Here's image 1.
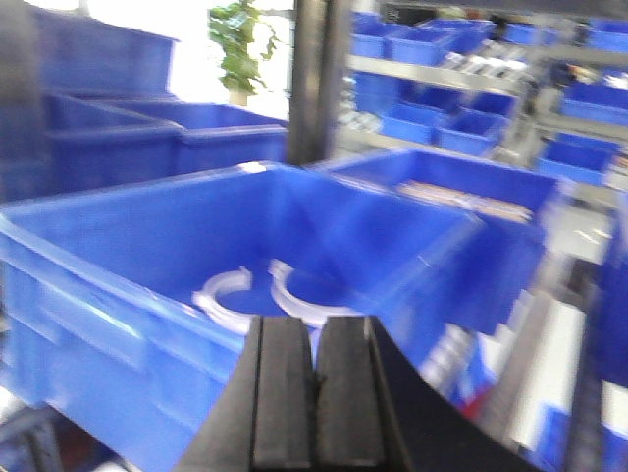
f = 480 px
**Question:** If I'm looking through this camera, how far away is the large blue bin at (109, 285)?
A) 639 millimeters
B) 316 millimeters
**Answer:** B)

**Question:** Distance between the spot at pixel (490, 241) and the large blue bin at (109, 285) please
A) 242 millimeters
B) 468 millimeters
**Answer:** B)

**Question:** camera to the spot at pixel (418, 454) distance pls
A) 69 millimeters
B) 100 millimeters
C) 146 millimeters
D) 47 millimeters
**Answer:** A)

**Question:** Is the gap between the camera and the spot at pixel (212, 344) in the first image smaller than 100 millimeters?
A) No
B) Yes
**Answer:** A)

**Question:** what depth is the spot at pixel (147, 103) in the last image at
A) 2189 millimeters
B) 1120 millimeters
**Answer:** B)

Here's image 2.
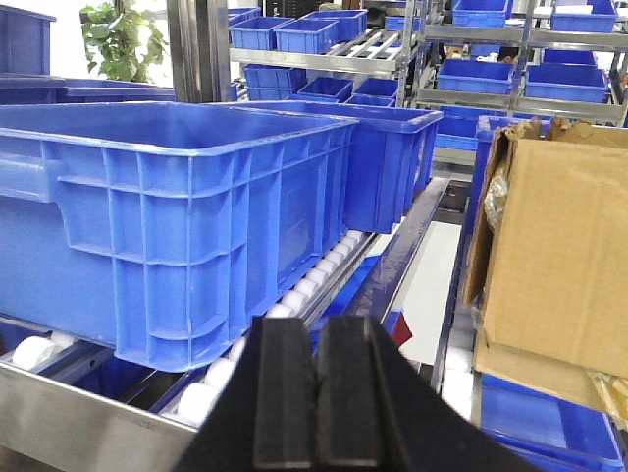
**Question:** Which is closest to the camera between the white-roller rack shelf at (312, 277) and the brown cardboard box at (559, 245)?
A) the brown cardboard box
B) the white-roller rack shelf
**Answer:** A)

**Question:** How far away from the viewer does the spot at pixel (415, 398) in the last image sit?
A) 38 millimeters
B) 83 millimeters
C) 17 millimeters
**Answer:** B)

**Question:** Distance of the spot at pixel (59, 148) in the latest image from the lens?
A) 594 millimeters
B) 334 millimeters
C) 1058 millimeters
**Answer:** B)

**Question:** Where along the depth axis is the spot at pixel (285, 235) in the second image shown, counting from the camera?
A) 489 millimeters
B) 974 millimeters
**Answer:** A)

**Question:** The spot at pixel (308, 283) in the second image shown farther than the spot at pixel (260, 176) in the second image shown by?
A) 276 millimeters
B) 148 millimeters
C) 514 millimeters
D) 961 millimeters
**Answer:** B)

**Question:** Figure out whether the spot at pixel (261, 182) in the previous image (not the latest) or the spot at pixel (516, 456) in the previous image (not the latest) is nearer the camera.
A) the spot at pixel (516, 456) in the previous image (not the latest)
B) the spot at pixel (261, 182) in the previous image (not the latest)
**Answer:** A)

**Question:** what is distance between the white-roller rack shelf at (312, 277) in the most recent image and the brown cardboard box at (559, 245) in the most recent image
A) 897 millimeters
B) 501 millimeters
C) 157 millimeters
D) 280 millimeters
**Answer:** D)

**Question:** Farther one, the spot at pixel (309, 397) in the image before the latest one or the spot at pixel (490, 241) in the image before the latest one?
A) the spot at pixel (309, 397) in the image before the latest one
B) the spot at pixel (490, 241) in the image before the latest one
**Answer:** B)

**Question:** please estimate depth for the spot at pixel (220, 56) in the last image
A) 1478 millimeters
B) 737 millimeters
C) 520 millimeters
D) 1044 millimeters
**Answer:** D)

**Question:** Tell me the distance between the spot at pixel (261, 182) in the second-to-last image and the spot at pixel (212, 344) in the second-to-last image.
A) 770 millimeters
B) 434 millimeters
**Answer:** B)

